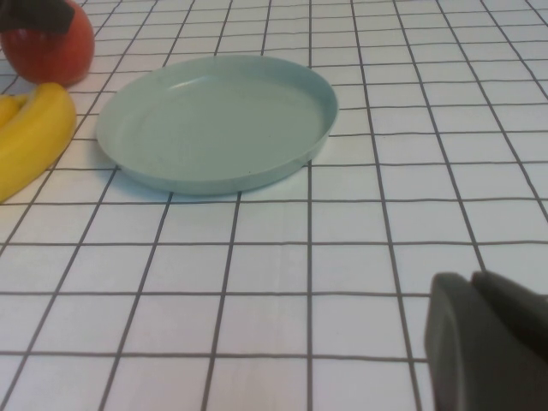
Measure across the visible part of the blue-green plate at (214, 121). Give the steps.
Actual size ≈ 18.2 cm
Edge pixels: (96, 130), (336, 120)
Apparent size = √((336 − 96)² + (130 − 120)²) = 240 px
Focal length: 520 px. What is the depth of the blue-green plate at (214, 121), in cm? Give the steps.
Distance = focal length × actual size ÷ apparent size = 520 × 18.2 ÷ 240 = 39.4 cm
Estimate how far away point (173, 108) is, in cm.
44.2
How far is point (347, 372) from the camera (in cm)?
24.7
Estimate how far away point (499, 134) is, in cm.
39.1
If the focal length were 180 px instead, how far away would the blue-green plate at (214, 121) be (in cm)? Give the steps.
Distance = focal length × actual size ÷ apparent size = 180 × 18.2 ÷ 240 = 13.7 cm
